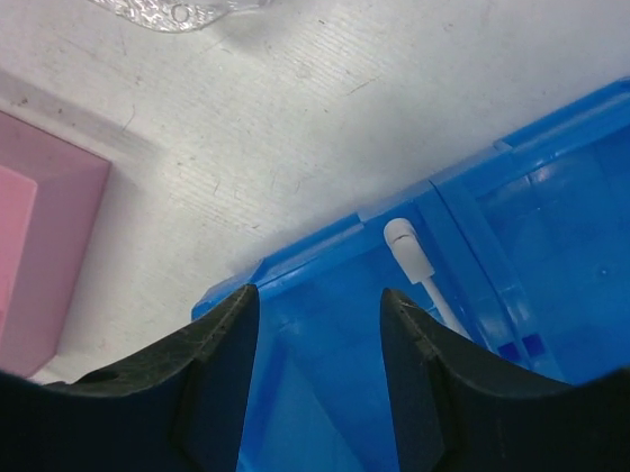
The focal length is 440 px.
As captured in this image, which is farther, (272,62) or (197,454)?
(272,62)

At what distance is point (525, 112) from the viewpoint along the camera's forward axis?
260 millimetres

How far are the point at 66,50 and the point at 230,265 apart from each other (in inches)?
6.60

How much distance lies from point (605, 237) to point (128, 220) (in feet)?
1.026

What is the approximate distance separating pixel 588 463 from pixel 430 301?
265mm

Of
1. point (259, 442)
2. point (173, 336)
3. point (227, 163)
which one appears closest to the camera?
point (173, 336)

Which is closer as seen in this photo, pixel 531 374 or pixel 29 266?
pixel 531 374

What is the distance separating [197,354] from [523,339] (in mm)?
149

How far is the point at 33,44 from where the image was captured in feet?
0.903

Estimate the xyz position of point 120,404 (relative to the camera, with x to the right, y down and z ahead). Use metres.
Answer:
(-0.022, 0.019, 0.051)

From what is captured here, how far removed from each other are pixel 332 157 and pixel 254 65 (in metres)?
0.072

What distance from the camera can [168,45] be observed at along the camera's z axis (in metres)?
0.268

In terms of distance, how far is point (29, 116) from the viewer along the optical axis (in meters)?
0.289

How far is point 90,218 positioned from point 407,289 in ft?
0.712

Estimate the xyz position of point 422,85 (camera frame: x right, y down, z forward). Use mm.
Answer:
(64, -89, 261)

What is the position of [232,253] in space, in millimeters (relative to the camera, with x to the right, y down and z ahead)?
(-56, 12, 304)

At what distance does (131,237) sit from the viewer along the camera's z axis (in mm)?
308

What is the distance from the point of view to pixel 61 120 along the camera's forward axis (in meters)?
0.288

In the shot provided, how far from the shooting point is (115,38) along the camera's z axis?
10.62 inches

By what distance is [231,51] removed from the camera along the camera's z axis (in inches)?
10.45

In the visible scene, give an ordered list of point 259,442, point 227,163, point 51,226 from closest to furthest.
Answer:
point 259,442
point 51,226
point 227,163

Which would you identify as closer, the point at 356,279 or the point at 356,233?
the point at 356,233

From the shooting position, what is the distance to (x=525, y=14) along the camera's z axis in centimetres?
24.5
